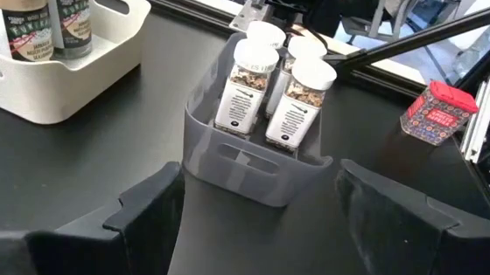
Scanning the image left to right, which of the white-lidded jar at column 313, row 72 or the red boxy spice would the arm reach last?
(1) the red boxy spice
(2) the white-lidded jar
(1)
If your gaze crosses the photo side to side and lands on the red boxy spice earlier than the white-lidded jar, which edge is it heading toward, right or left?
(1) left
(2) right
(1)
